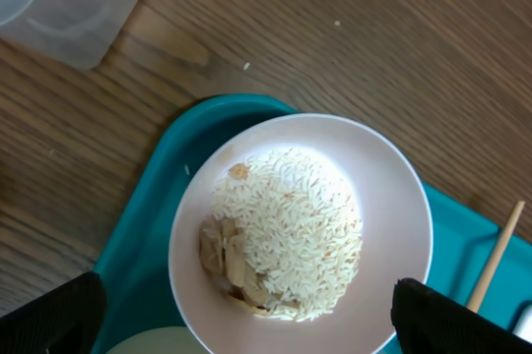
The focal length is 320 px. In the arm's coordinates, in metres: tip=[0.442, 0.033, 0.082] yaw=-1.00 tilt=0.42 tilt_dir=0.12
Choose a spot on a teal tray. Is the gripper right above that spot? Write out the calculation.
Teal tray: at (528, 281)
Going straight down, the gripper lands at: (221, 231)
Error right in the image ≈ 0.212 m
Error up in the image ≈ -0.044 m
Image right, in the arm's axes = (cos(yaw), sin(yaw)) = (cos(-1.00), sin(-1.00)) = (0.540, -0.841)
Image up, in the arm's axes = (-sin(yaw), cos(yaw)) = (0.841, 0.540)
Move = error right * image right + error up * image up = 0.212 * (0.540, -0.841) + (-0.044) * (0.841, 0.540) = (0.077, -0.202) m
New position = tip + move = (0.442, 0.033) + (0.077, -0.202) = (0.519, -0.169) m
Length of the move = sqrt(0.077^2 + (-0.202)^2) = 0.216 m
Lined up (within 0.02 m)? 0.216 >= 0.02, so no
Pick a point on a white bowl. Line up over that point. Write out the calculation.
White bowl: at (351, 330)
Going straight down, the gripper lands at: (221, 231)
Error right in the image ≈ 0.063 m
Error up in the image ≈ -0.046 m
Image right, in the arm's axes = (cos(yaw), sin(yaw)) = (cos(-1.00), sin(-1.00)) = (0.540, -0.841)
Image up, in the arm's axes = (-sin(yaw), cos(yaw)) = (0.841, 0.540)
Move = error right * image right + error up * image up = 0.063 * (0.540, -0.841) + (-0.046) * (0.841, 0.540) = (-0.005, -0.078) m
New position = tip + move = (0.442, 0.033) + (-0.005, -0.078) = (0.437, -0.045) m
Length of the move = sqrt((-0.005)^2 + (-0.078)^2) = 0.078 m
Lined up to begin with (within 0.02 m)? 0.078 >= 0.02, so no
